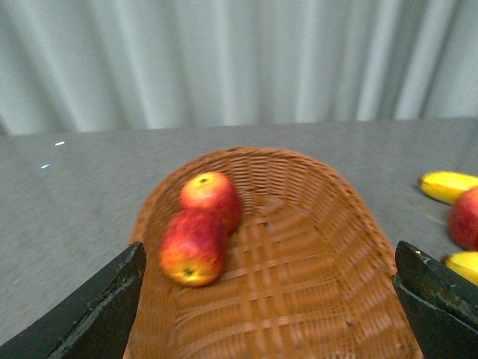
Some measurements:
Query: Along the gripper's forward direction, how far do the fingertips have left to the red-and-yellow apple at column 193, row 248?
Result: Around 0.108 m to go.
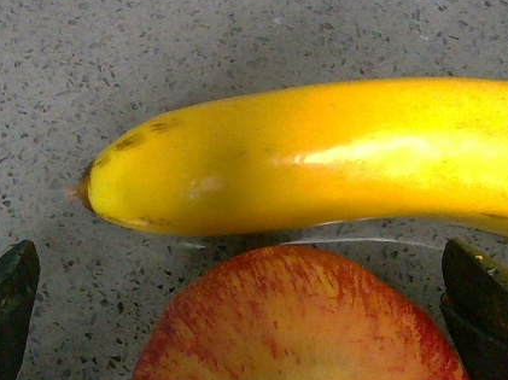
Query: Along the gripper's forward direction, how far do the fingertips have left to the long banana at column 460, row 151?
Result: Around 0.007 m to go.
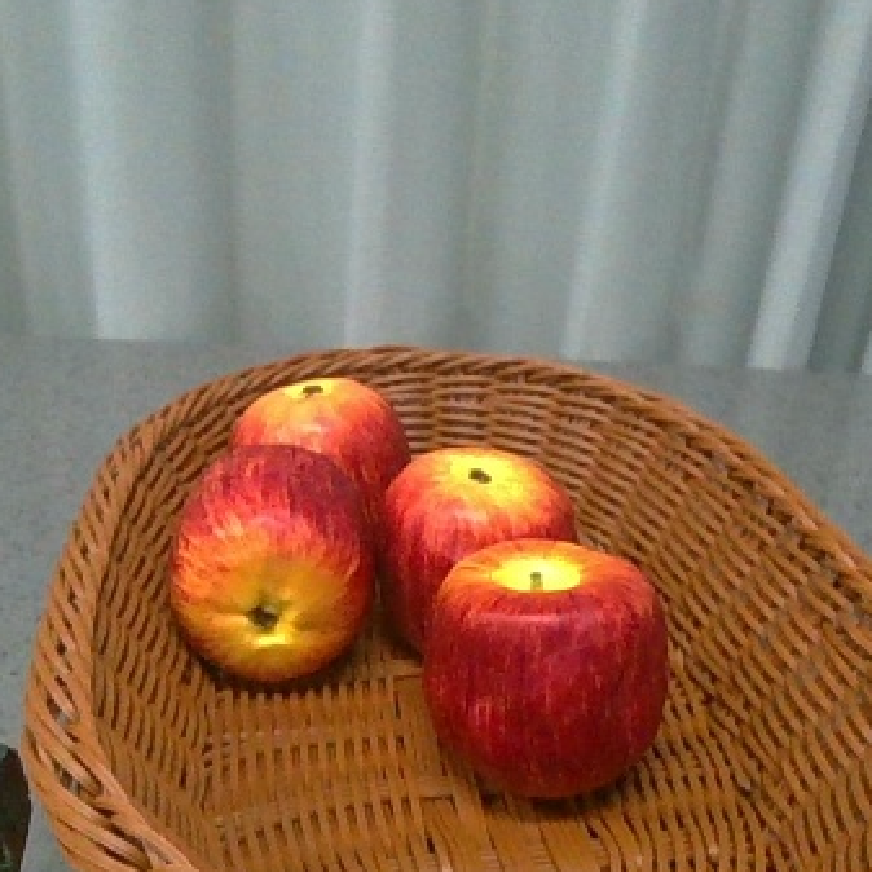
Query: Along the gripper's forward direction, how far do the fingertips have left to the red-and-yellow apple at column 544, row 674?
Result: Around 0.131 m to go.
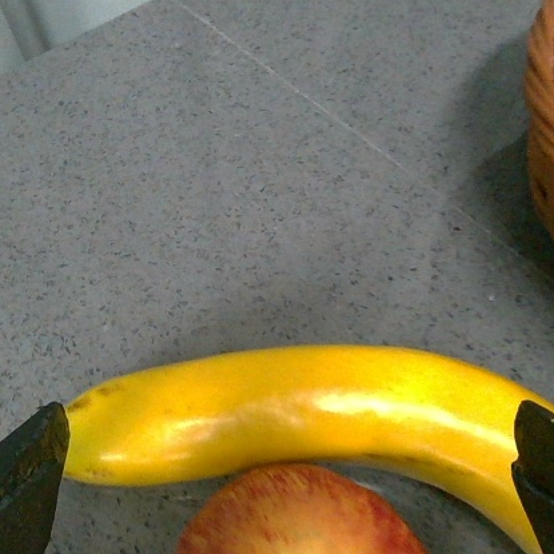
Query: Along the gripper's forward direction, how far do the fingertips have left to the long banana at column 425, row 417?
Result: Around 0.026 m to go.
